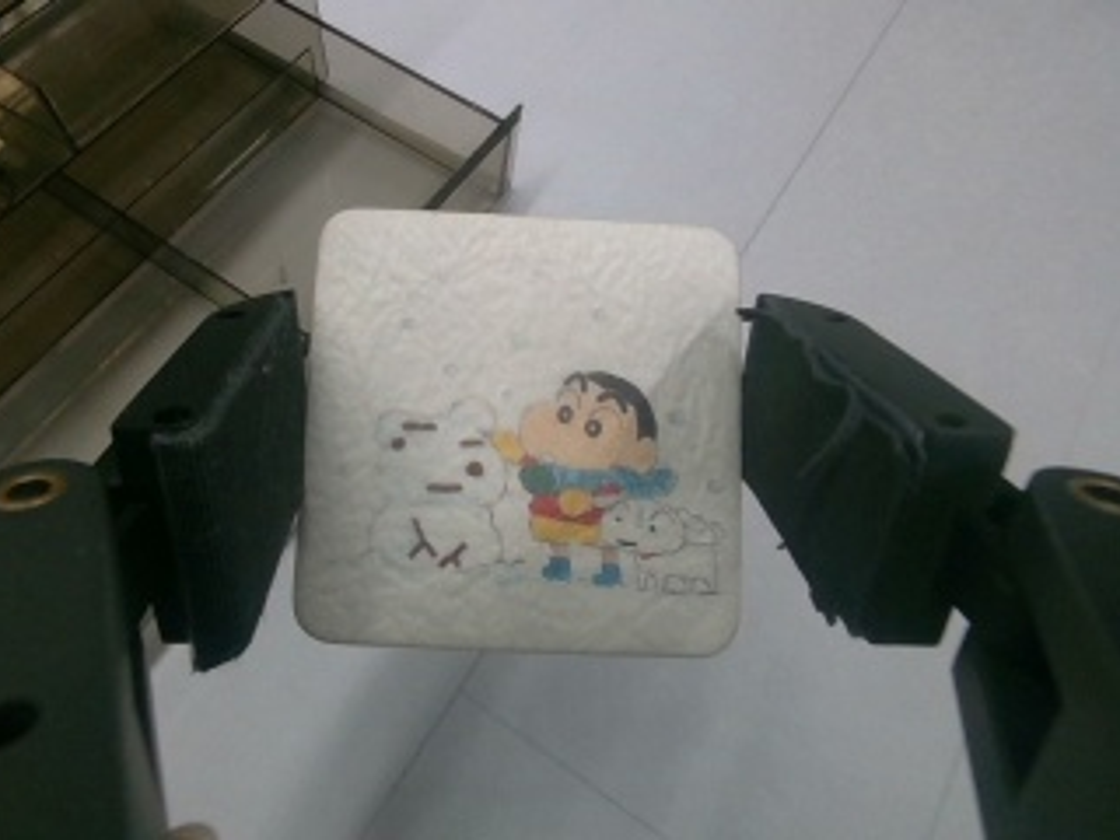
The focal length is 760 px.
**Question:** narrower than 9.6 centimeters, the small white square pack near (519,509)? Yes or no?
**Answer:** yes

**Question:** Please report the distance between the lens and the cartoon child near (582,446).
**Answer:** Its depth is about 9.0 centimeters.

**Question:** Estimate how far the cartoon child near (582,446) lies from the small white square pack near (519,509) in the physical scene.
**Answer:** roughly 1.1 centimeters

